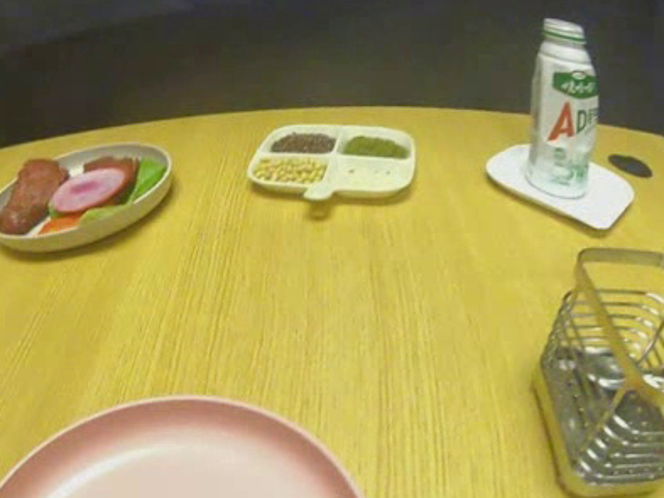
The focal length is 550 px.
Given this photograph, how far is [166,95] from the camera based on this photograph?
2.522ft

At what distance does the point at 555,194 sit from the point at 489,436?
0.314 m

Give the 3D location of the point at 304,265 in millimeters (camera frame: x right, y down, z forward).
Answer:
(-21, 15, 427)

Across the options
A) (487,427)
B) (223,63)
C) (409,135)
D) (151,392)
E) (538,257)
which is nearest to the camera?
(487,427)

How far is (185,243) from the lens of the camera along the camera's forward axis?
465mm

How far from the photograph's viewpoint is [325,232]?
1.546ft

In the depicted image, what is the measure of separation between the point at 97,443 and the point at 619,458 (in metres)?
0.270

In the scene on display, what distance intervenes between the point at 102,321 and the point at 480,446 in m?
0.277

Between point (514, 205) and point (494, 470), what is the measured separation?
31.7cm

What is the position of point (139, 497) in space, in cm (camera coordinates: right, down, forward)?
(-9.3, 14.1, 23.6)

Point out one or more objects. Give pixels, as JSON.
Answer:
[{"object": "wire cutlery holder", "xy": [622, 407]}]

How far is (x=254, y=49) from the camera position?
73.0cm

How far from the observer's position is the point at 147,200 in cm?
49.1

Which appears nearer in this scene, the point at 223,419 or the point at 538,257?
the point at 223,419

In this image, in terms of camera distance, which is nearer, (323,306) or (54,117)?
(323,306)

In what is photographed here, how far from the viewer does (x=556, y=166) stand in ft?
1.635

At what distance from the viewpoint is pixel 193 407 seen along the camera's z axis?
269 millimetres

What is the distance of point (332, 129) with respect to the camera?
25.60 inches
